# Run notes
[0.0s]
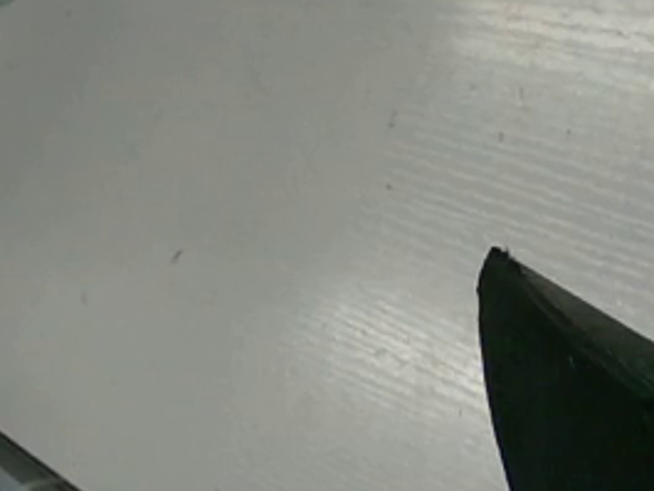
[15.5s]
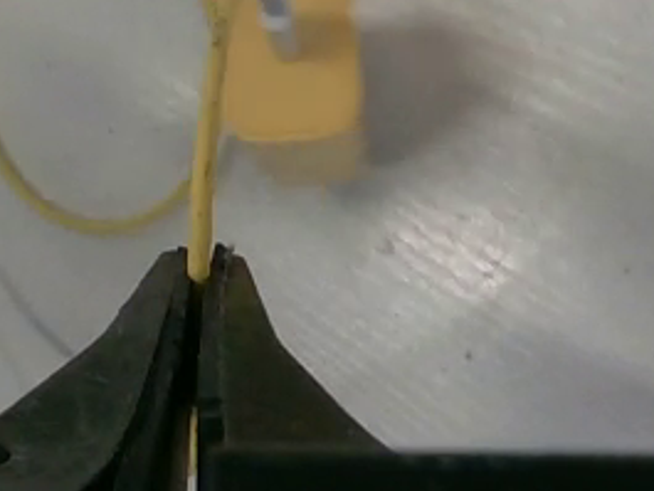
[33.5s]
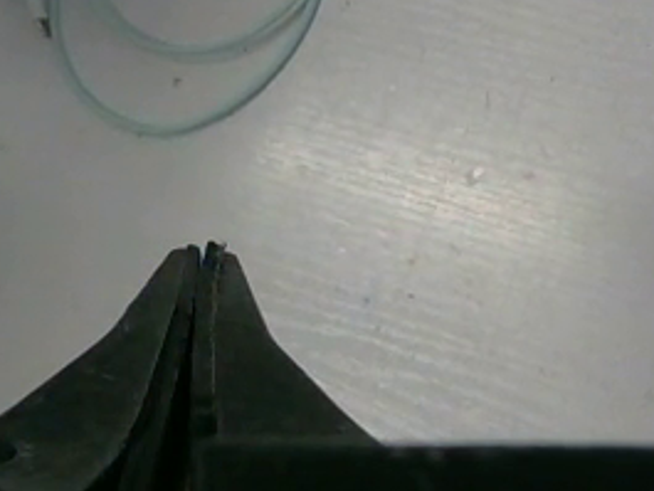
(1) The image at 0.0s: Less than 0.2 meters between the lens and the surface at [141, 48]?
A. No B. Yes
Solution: A
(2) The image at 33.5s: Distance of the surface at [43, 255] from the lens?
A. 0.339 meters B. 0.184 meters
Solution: A
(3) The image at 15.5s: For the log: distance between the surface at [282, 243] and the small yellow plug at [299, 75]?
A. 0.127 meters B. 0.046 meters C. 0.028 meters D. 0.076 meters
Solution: D
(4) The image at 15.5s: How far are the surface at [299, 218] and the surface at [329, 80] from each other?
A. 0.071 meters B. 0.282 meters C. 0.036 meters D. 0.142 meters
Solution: A
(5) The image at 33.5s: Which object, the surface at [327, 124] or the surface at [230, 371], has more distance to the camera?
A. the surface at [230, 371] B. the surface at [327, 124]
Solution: B
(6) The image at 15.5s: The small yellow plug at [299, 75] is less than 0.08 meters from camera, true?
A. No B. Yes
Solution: A
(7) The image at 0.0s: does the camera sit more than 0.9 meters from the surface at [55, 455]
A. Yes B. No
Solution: B
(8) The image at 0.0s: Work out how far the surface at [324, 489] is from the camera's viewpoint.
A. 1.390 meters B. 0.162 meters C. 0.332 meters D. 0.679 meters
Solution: C
